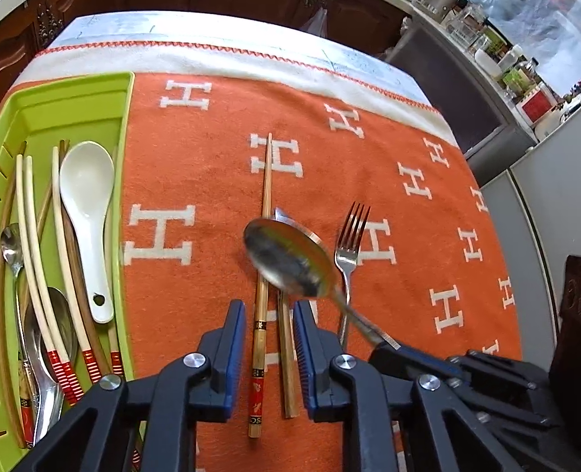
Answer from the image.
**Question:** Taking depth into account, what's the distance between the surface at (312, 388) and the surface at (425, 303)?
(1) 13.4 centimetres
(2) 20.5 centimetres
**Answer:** (2) 20.5 centimetres

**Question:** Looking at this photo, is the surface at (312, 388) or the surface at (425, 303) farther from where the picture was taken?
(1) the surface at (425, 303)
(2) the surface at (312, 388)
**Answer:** (1) the surface at (425, 303)

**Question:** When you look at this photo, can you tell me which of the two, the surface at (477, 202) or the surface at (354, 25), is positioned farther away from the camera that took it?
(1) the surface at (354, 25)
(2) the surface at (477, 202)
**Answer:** (1) the surface at (354, 25)

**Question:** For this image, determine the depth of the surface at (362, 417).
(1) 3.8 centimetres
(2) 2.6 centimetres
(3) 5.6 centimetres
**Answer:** (3) 5.6 centimetres

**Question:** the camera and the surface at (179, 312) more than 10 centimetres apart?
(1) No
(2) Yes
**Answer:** (2) Yes

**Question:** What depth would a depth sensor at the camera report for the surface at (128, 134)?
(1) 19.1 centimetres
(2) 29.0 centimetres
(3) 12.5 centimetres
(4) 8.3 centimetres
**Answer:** (1) 19.1 centimetres

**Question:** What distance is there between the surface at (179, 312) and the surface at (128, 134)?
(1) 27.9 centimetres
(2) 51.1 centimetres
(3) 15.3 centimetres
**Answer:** (3) 15.3 centimetres

